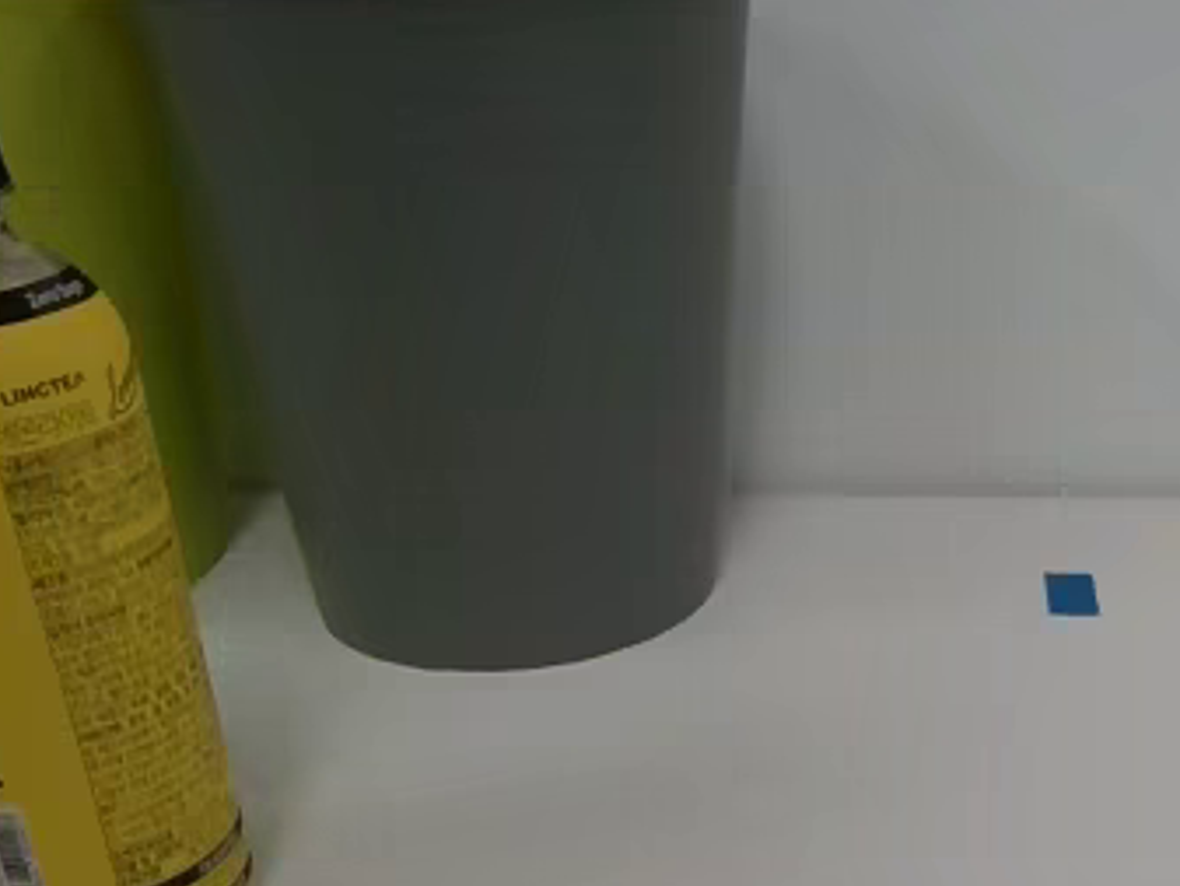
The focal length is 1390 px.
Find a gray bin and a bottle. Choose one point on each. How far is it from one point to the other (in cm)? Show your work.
Gray bin: pixel (474, 302), depth ≈ 42.0 cm
Bottle: pixel (68, 635), depth ≈ 29.6 cm
Difference in the image plane ≈ 11.9 cm
Depth difference = 42.0 - 29.6 = 12.4 cm
Distance = sqrt(difference in the image plane^2 + depth difference^2) = sqrt(11.9^2 + 12.4^2) = 17.2 cm
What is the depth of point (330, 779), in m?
0.424
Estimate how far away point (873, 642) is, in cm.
50.6
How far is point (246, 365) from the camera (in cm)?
46.6
